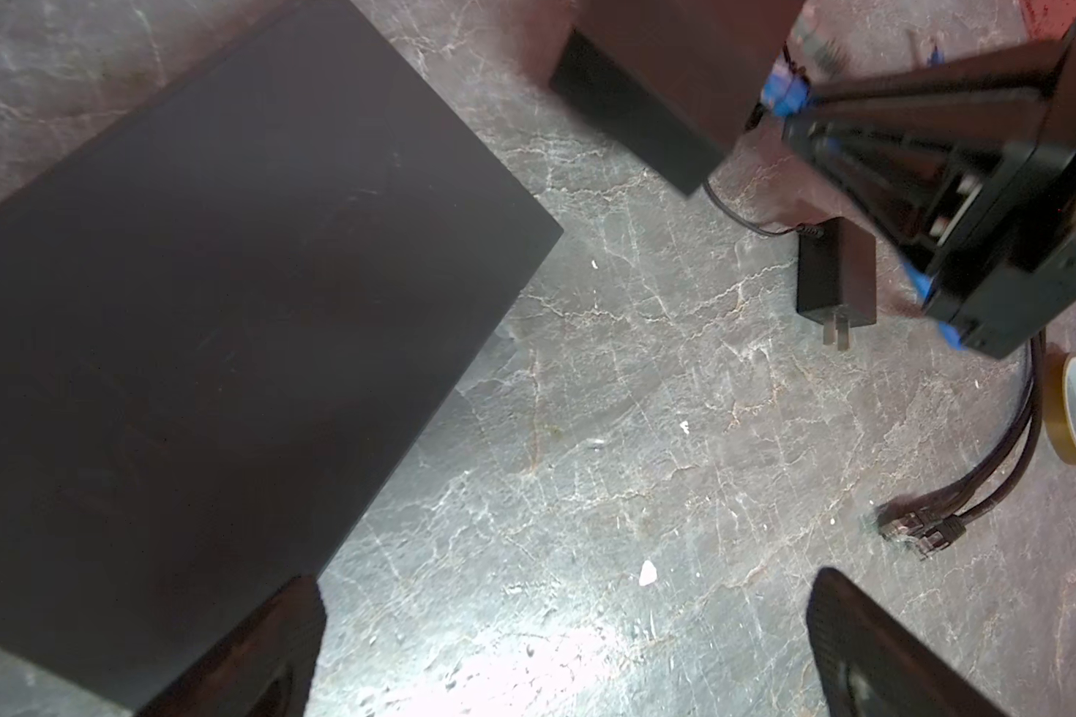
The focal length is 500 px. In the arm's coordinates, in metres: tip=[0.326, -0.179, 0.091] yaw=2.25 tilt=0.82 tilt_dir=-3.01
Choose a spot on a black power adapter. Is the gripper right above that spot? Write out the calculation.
Black power adapter: at (836, 292)
Spot straight below the gripper: (437, 530)
Error right in the picture ≈ 0.197 m
Error up in the picture ≈ 0.094 m
Picture right, in the arm's axes = (cos(yaw), sin(yaw)) = (cos(2.25), sin(2.25)) = (-0.628, 0.778)
Picture up, in the arm's axes = (-sin(yaw), cos(yaw)) = (-0.778, -0.628)
Move = error right * picture right + error up * picture up = 0.197 * (-0.628, 0.778) + 0.094 * (-0.778, -0.628) = (-0.197, 0.094) m
Goal = tip + move = (0.326, -0.179) + (-0.197, 0.094) = (0.129, -0.085) m
Distance to move = sqrt((-0.197)^2 + 0.094^2) = 0.218 m
Lined up (within 0.02 m)? 0.218 >= 0.02, so no
